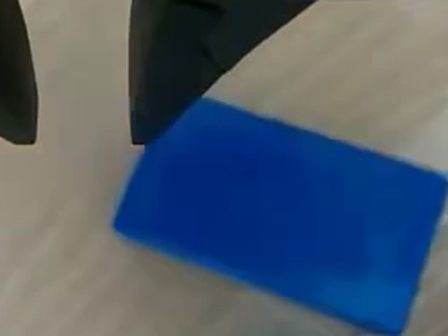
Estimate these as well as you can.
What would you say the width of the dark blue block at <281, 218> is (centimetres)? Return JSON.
{"answer_cm": 3.6}
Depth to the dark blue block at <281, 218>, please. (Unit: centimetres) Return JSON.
{"answer_cm": 12.3}
